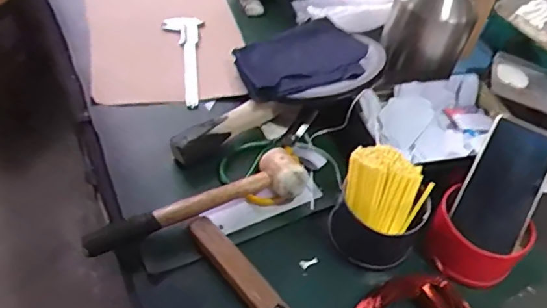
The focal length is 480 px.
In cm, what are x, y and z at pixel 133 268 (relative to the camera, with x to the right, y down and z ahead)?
(-15.3, 12.5, 52.9)

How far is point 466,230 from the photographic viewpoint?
0.551 meters

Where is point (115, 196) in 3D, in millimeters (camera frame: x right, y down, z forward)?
(-222, 60, 679)

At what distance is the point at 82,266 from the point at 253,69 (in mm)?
883

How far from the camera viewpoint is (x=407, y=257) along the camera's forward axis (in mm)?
558

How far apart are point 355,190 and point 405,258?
0.103 meters

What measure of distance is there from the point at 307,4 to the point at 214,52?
0.186 m

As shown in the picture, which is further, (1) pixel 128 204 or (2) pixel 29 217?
(2) pixel 29 217

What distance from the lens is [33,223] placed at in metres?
1.265

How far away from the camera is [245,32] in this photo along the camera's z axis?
883 millimetres

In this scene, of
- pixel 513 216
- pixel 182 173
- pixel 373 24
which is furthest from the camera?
pixel 373 24

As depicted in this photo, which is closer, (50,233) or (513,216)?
(513,216)

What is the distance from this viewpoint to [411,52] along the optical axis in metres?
0.736

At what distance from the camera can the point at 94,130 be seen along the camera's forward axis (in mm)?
653

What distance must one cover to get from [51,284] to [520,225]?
1231 mm

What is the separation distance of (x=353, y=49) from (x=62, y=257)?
1.028m

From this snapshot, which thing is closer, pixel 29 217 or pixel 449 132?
pixel 449 132

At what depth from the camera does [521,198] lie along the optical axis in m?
0.548

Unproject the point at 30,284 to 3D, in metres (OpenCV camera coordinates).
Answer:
(-0.667, 0.358, 1.330)

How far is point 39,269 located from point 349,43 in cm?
108.6

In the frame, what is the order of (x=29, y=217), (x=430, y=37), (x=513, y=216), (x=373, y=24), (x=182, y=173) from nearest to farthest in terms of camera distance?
1. (x=513, y=216)
2. (x=182, y=173)
3. (x=430, y=37)
4. (x=373, y=24)
5. (x=29, y=217)

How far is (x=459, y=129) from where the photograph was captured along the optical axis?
67.2 centimetres

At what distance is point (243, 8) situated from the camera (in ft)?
2.958
